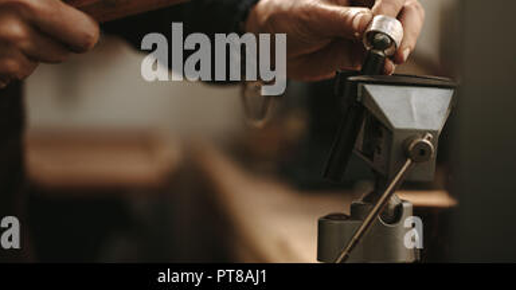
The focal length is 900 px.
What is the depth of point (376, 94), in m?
0.668
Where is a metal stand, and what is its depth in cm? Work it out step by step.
Location: (390, 163)
Opposite edges: (360, 261), (411, 77)
Apparent size = √((411 - 360)² + (261 - 77)²) = 191 px
True size ≈ 14.3 cm
Distance from the camera = focal length · true size / apparent size = 900 · 14.3 / 191 = 67.4 cm
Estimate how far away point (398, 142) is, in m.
0.662
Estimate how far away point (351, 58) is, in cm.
79.8
